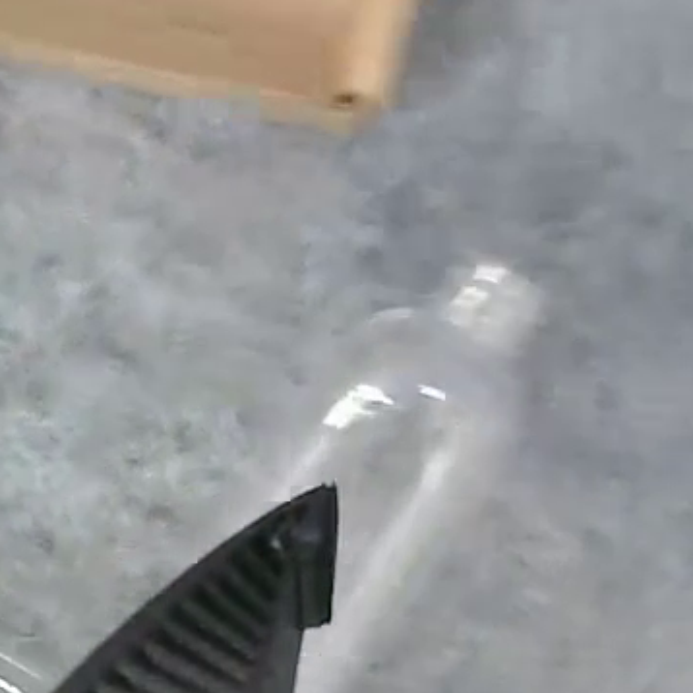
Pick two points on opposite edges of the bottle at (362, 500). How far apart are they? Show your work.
Actual size ≈ 3.9 cm
Edge pixels: (286, 455), (434, 543)
Size in pixels = √((434 − 286)² + (543 − 455)²) = 172 px
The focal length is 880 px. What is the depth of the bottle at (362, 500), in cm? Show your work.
Distance = focal length × actual size / size in pixels = 880 × 3.9 / 172 = 20.0 cm
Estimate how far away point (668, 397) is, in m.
0.20
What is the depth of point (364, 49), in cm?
16.3
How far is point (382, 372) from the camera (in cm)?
18.9
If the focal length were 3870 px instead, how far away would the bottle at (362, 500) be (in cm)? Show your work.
Distance = focal length × actual size / size in pixels = 3870 × 3.9 / 172 = 87.8 cm
